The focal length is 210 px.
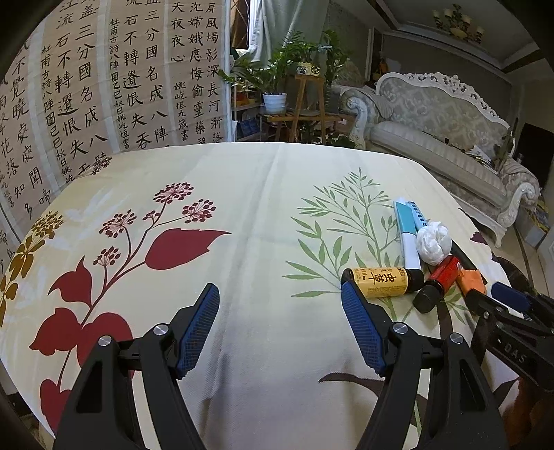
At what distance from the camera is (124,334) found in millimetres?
116

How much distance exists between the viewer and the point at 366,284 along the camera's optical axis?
0.455 feet

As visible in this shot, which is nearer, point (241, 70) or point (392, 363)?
point (392, 363)

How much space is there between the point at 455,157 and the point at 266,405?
1.787 metres

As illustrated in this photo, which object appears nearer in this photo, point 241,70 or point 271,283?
point 271,283

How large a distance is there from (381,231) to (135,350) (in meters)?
0.234

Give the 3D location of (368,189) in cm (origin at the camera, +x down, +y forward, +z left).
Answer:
(-6.1, 28.0, -12.6)

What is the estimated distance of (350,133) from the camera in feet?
5.206

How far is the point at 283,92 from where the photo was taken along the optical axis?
3.884ft

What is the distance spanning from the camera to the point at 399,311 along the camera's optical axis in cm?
14.4

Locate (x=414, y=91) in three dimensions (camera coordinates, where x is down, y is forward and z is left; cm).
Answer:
(-142.2, 146.9, -135.6)

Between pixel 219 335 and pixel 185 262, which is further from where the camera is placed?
pixel 185 262

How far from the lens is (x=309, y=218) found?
8.86 inches

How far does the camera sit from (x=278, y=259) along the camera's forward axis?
0.597 feet

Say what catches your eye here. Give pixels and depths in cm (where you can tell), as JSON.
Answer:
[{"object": "yellow bottle", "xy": [380, 281], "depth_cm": 14.0}, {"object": "calligraphy screen", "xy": [104, 86]}]

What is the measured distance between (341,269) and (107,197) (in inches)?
13.65

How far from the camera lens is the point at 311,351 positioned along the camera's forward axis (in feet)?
0.407

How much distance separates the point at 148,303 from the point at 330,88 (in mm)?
1543
